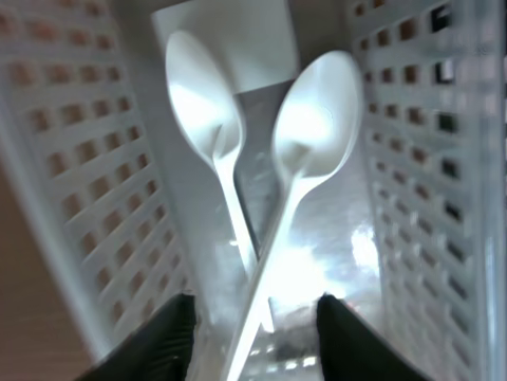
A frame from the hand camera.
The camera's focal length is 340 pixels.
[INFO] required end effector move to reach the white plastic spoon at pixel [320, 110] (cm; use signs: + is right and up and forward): 3.2, 3.7, 8.5
